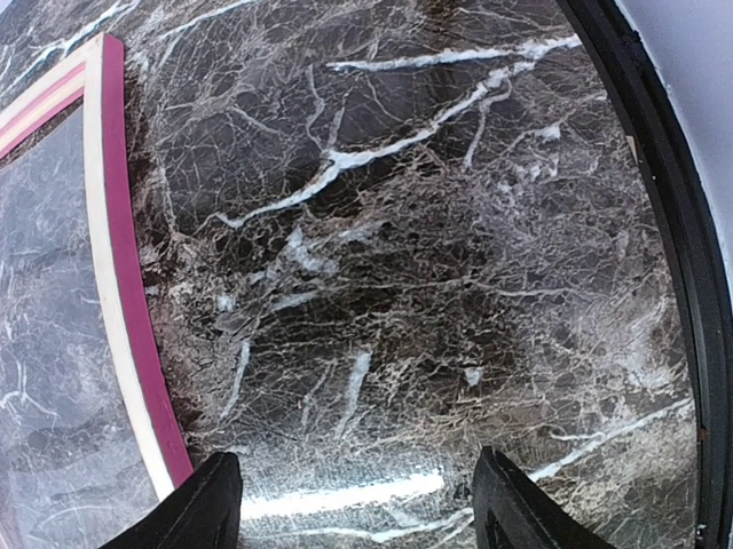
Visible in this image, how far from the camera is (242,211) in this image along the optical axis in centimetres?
16.7

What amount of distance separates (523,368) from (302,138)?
0.13 metres

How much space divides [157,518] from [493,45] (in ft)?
0.65

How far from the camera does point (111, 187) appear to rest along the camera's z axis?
166 millimetres

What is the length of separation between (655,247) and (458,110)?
104mm

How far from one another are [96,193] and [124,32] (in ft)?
0.37

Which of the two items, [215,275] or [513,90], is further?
[215,275]

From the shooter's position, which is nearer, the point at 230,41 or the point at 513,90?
the point at 513,90

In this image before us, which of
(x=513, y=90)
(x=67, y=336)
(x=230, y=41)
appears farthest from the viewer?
(x=67, y=336)

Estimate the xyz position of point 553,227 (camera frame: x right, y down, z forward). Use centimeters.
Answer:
(8.0, -2.0, 14.4)

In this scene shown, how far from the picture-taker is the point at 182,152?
0.17m

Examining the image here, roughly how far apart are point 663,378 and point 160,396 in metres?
0.24

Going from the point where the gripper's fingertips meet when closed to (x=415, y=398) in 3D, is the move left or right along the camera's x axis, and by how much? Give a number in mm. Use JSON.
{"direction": "right", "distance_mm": 24}

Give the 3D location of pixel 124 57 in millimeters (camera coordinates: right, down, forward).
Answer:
(-138, -129, 181)

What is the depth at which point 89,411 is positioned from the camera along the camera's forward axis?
190mm

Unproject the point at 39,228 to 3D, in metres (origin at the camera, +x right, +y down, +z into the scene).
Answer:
(-0.204, -0.030, 0.195)

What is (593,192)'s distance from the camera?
0.14 meters

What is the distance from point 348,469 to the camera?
16.1 centimetres

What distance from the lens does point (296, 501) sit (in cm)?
16.6

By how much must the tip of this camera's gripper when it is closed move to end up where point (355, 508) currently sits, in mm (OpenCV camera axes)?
(0, 57, 68)

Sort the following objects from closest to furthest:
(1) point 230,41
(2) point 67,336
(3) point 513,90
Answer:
(3) point 513,90 < (1) point 230,41 < (2) point 67,336

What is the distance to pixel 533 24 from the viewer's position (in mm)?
141

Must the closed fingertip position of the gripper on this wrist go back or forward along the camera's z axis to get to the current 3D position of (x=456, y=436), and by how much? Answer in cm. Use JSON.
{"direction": "forward", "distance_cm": 5.9}

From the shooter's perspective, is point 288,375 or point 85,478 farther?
point 85,478

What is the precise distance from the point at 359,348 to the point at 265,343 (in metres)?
0.04

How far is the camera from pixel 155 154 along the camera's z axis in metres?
0.18

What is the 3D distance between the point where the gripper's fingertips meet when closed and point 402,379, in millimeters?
66
